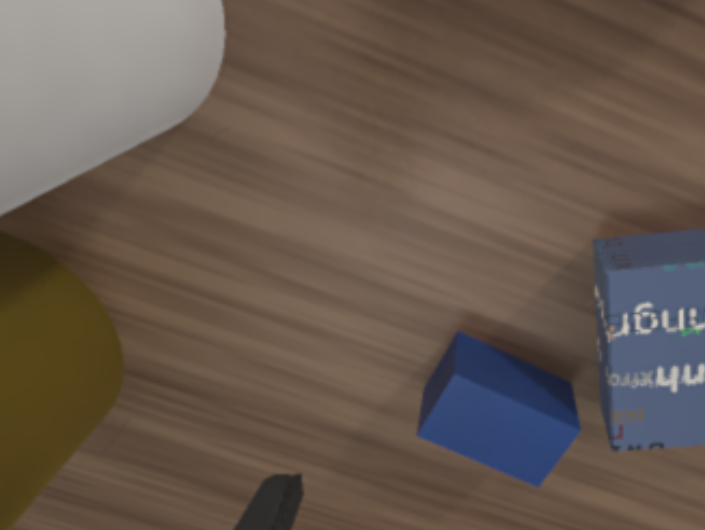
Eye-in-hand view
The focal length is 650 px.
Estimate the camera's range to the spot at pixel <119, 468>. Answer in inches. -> 10.4 inches from the camera.
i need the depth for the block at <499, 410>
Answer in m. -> Roughly 0.192 metres from the viewpoint.
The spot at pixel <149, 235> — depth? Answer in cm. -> Depth: 21.8 centimetres.
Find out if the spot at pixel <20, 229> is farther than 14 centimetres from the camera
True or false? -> True.
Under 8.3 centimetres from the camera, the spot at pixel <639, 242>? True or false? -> False.
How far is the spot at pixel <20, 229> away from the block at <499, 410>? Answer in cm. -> It comes to 15.9 centimetres.
